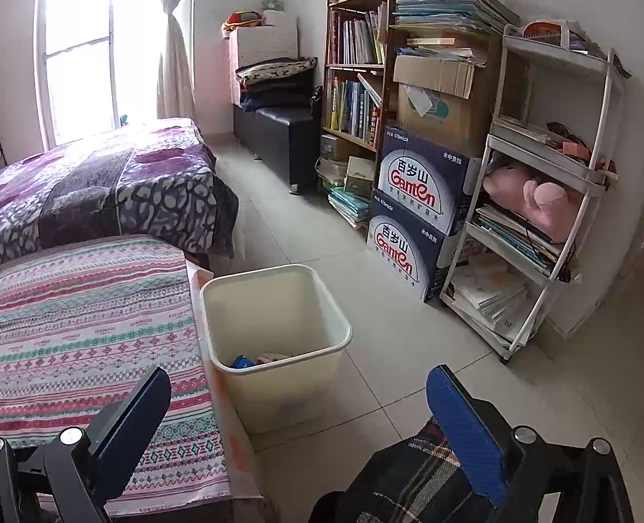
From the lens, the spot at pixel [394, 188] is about 995mm away.
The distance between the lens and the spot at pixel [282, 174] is 1605mm.
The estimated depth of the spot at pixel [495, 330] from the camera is 765mm.
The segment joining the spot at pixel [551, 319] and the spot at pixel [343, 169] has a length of 1010mm.
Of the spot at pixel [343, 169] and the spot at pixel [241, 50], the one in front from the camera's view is the spot at pixel [343, 169].
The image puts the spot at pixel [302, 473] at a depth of 505mm.
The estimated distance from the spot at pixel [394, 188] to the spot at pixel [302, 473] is 852mm.
